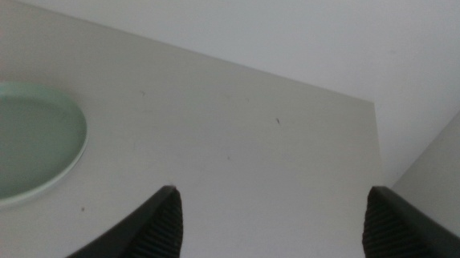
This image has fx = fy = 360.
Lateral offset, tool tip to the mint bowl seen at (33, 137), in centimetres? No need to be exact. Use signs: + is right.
-28
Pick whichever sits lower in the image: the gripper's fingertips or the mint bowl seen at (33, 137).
the gripper's fingertips
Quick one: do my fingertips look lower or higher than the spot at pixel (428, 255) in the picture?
higher
